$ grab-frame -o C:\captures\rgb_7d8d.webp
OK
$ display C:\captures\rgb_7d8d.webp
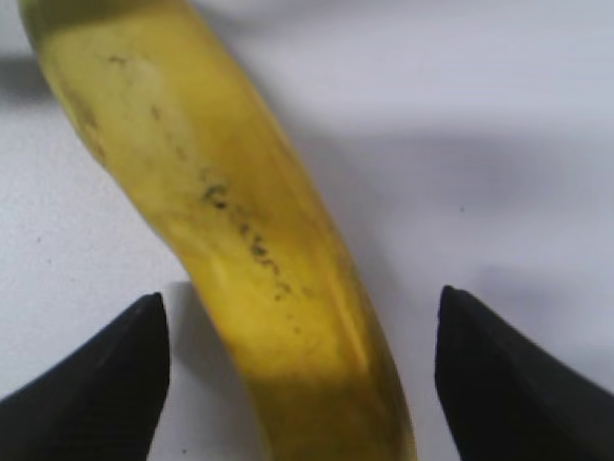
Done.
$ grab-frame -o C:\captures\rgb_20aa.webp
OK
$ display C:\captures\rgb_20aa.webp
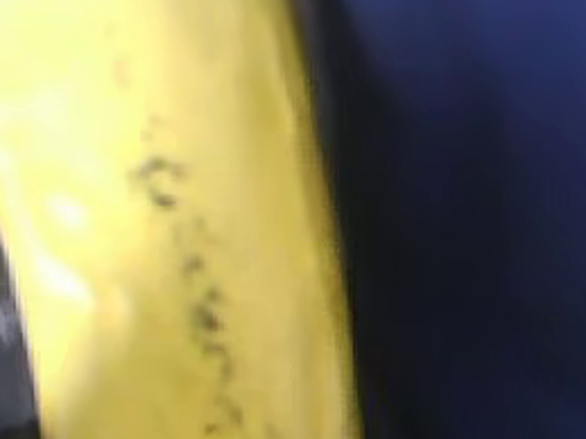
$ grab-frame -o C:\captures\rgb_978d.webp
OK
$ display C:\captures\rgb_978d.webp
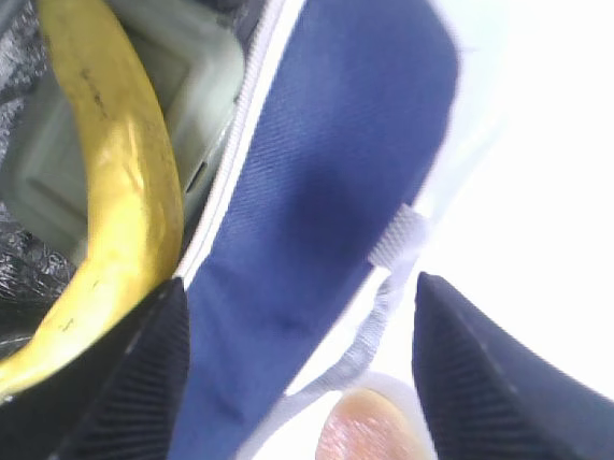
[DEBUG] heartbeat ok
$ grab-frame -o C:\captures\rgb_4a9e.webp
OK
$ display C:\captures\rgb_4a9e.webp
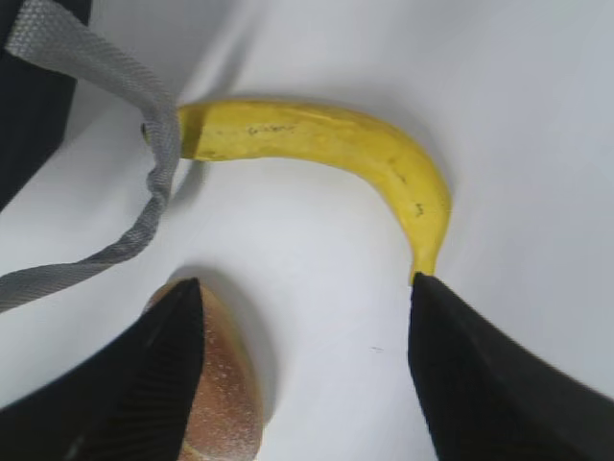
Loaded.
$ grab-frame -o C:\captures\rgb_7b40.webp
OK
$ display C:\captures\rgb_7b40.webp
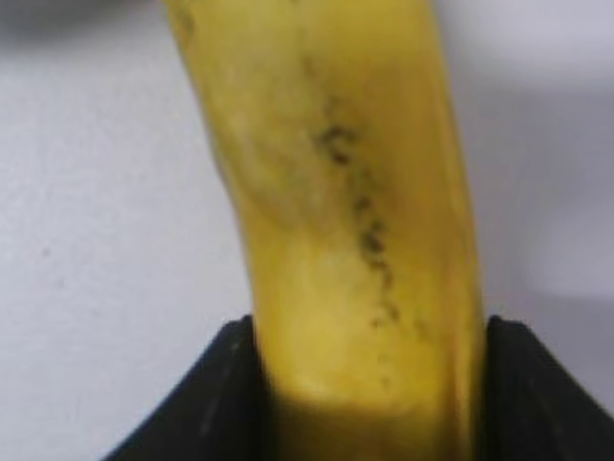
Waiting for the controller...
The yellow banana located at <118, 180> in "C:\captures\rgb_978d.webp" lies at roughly nine inches from the camera.
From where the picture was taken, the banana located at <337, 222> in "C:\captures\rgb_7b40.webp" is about four inches away.
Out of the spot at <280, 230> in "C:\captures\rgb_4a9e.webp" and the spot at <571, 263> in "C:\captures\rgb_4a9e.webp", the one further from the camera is the spot at <280, 230> in "C:\captures\rgb_4a9e.webp".
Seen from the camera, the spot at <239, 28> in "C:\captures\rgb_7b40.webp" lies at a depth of four inches.
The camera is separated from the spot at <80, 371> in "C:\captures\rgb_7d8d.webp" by three inches.
